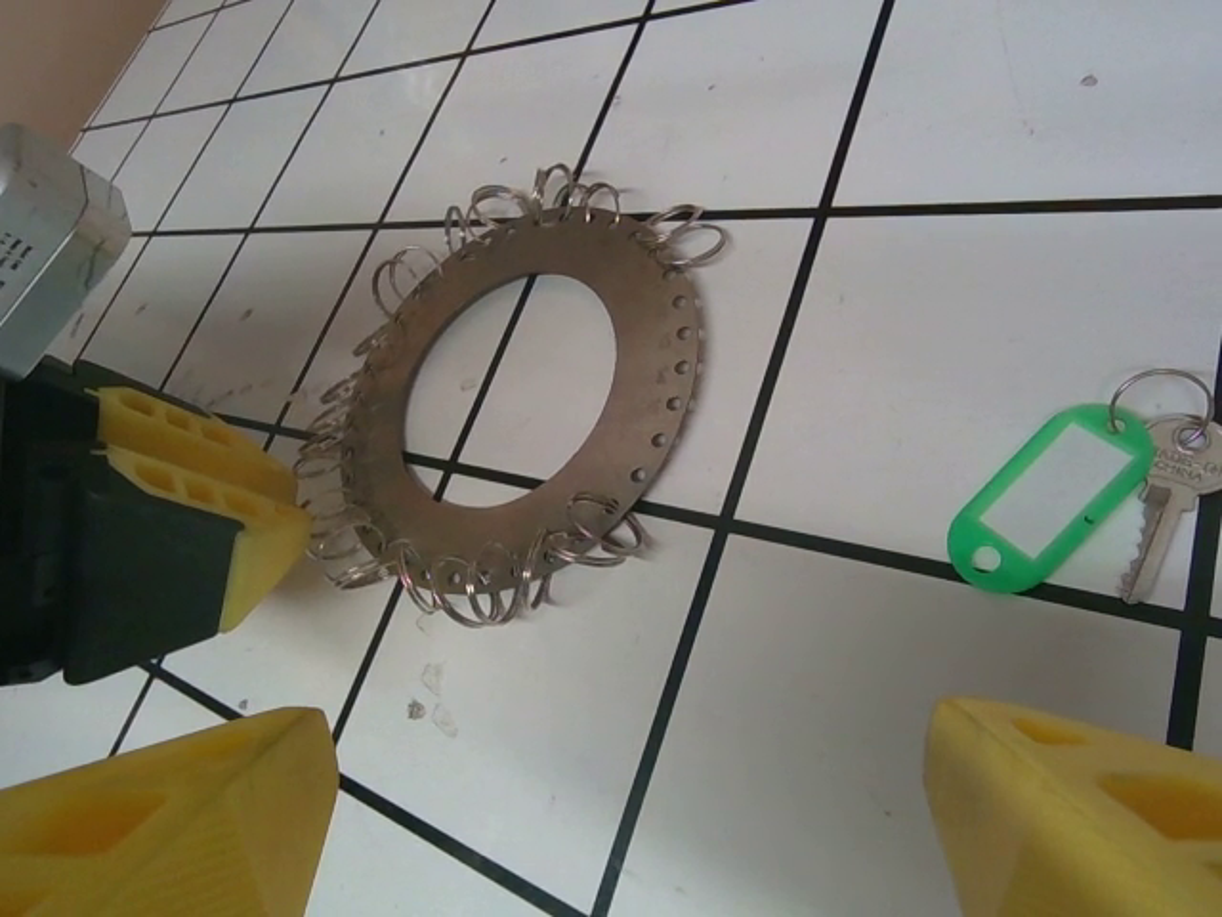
Q1. Does the right half of the photo contain less or more of the green tag near (1079, 467) than the left half?
A1. More

Q2. Which side of the image centre is crowded by the green tag near (1079, 467), left or right?
A2. Right

